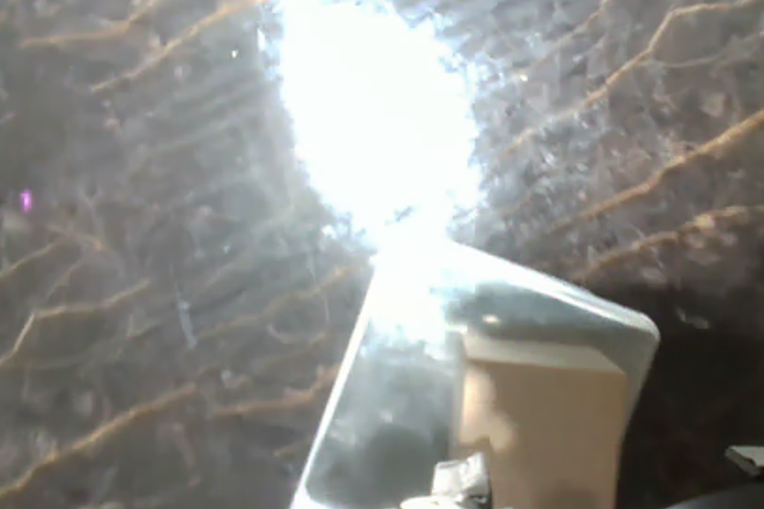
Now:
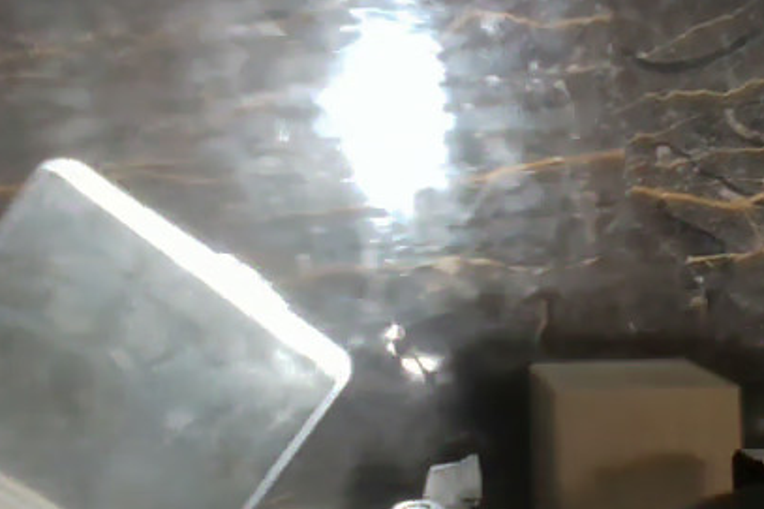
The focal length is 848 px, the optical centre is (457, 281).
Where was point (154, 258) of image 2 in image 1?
[482, 283]
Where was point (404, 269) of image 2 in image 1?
[672, 234]
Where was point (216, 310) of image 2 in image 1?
[542, 310]
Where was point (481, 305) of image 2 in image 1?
[741, 244]
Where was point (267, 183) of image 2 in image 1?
[547, 198]
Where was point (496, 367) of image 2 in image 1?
out of view
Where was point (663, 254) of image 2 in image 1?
out of view
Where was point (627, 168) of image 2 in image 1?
out of view
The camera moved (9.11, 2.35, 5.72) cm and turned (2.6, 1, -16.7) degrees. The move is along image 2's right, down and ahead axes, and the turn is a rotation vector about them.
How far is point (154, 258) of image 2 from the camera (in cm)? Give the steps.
In image 1: (482, 283)
Lens distortion: small
Corrected for the turn = (482, 283) rotated by (-2.6, -1, 16.7) degrees = (460, 326)
Shift in x = 460 - 154 = 306 px
Pixels from centre = 460 - 457 = 3 px
Depth = (focal length · move right - pixels from centre · move ahead) / shift = (848 · 9.11 - 3 · 5.72) / 306 = (7725.28 - 17.16) / 306 = 7708.12 / 306 = 25.2 cm
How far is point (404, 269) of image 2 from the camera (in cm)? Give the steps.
In image 1: (672, 234)
Lens distortion: small
Corrected for the turn = (672, 234) rotated by (-2.6, -1, 16.7) degrees = (655, 333)
Shift in x = 655 - 404 = 251 px
Pixels from centre = 655 - 457 = 198 px
Depth = (focal length · move right - pixels from centre · move ahead) / shift = (848 · 9.11 - 198 · 5.72) / 251 = (7725.28 - 1132.56) / 251 = 6592.72 / 251 = 26.3 cm
